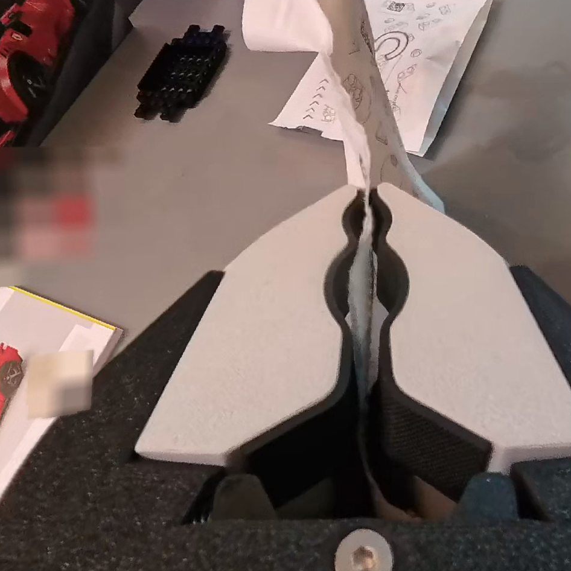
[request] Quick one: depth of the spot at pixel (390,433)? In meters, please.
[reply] 0.079 meters
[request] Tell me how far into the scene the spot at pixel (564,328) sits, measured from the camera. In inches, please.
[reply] 3.0 inches
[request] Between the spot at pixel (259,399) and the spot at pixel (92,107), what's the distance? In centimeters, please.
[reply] 39.5 centimeters
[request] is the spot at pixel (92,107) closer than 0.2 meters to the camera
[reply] No
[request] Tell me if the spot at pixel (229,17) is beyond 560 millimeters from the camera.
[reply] No
